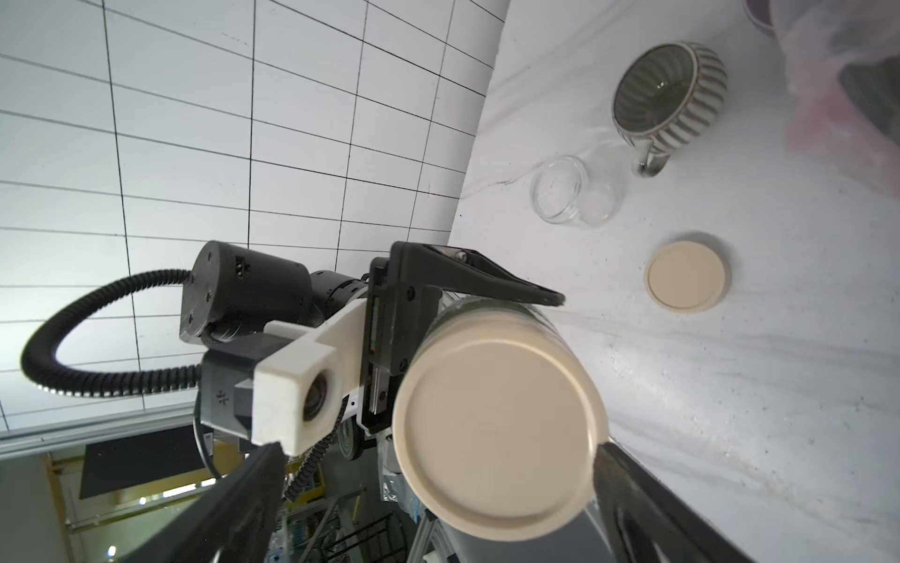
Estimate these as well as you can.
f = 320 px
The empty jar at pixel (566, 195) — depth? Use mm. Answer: 411
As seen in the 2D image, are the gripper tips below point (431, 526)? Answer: no
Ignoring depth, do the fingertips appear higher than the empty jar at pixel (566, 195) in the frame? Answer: no
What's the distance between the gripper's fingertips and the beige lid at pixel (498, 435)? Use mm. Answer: 31
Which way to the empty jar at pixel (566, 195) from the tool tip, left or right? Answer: right
